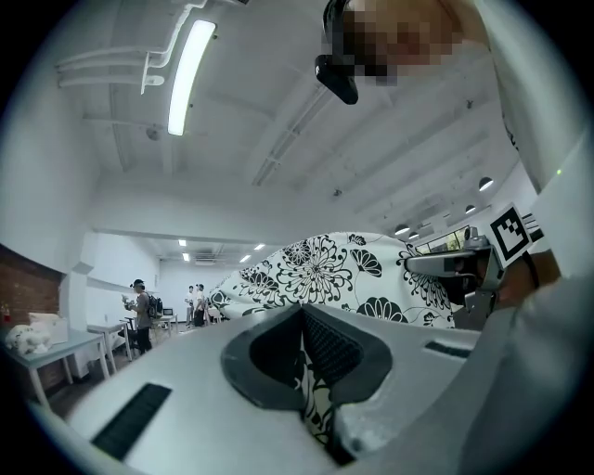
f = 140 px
<question>Estimate the camera's range to point (329, 130).
A: 1.57 meters
B: 3.03 meters</question>
<answer>B</answer>
